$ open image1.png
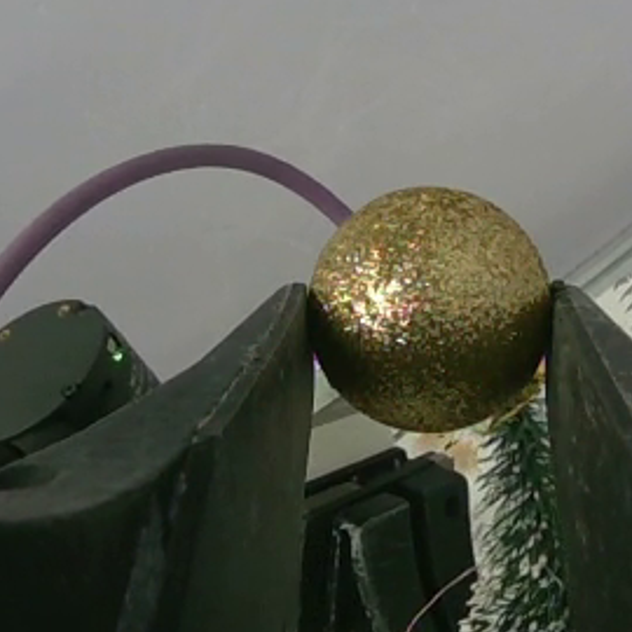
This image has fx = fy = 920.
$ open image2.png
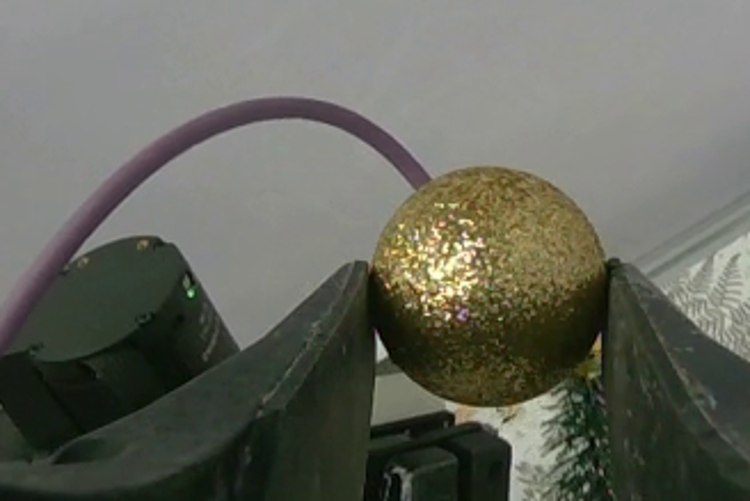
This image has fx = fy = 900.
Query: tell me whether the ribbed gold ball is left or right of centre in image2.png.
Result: right
